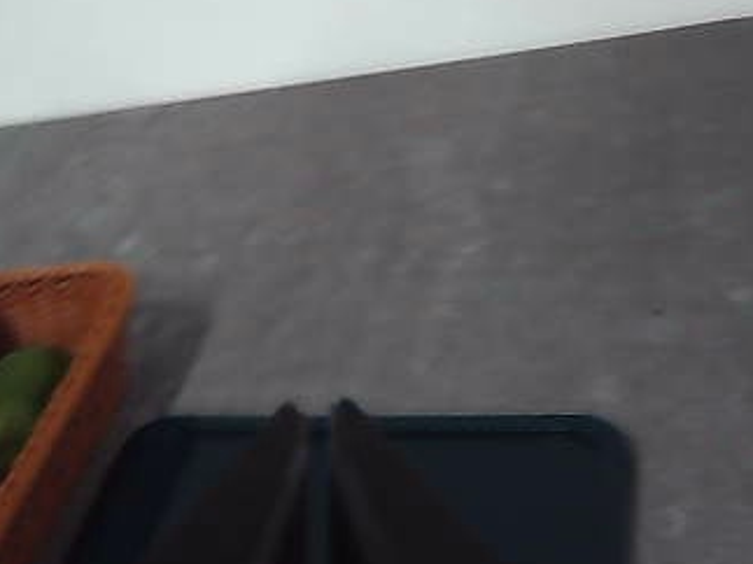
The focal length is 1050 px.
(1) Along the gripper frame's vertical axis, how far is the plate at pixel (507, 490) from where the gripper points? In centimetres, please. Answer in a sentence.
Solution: The gripper should go 22.5 cm down.
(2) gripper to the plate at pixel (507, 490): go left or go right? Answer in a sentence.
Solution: It's right for the plate at pixel (507, 490).
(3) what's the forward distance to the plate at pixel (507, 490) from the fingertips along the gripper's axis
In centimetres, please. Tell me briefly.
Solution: Around 28.4 cm forward.
